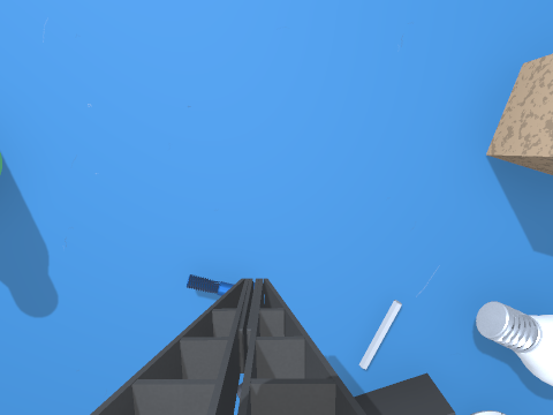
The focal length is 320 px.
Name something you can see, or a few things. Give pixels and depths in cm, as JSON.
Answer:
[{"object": "bulb", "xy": [547, 345], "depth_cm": 20.8}, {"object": "bolt", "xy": [209, 285], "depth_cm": 22.1}]

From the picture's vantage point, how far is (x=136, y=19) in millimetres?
202

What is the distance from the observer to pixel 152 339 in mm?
241

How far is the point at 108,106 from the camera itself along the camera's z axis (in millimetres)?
211

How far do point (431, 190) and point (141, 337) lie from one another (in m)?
0.236

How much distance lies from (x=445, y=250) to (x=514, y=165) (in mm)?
74

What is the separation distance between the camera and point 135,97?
0.210 metres

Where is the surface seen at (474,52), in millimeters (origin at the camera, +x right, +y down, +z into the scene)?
(127, -100, 211)

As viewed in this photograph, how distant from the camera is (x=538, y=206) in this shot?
0.231 meters

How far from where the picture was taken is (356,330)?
0.244 metres

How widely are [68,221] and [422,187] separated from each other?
0.814 feet

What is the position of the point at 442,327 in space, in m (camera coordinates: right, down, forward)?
(0.125, 0.091, 0.246)

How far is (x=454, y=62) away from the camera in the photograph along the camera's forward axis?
0.212 m

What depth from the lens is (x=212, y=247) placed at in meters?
0.230

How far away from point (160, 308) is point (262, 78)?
0.583ft
